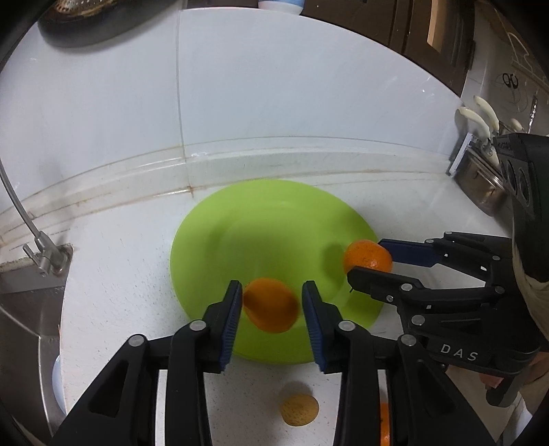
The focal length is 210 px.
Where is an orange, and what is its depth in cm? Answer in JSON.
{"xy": [271, 305], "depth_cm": 10.9}
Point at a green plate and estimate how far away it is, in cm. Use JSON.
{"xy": [290, 233], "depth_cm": 23.4}
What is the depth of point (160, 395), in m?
0.11
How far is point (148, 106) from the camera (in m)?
0.18
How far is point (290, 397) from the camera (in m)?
0.12
